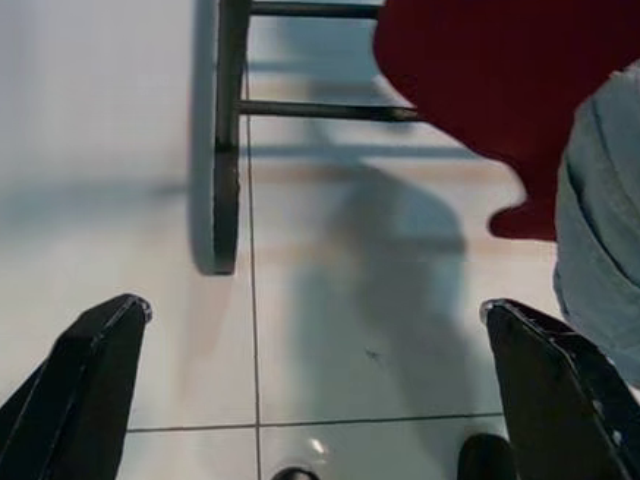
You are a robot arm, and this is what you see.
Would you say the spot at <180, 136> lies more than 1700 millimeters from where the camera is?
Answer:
no
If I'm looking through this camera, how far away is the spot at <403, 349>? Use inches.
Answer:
27.0 inches
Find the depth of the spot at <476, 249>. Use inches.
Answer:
28.6 inches
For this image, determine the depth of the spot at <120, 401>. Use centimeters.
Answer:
9.8 centimeters
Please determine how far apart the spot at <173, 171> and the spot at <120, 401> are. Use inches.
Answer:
24.2 inches
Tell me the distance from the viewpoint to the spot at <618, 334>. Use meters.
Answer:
0.295 meters
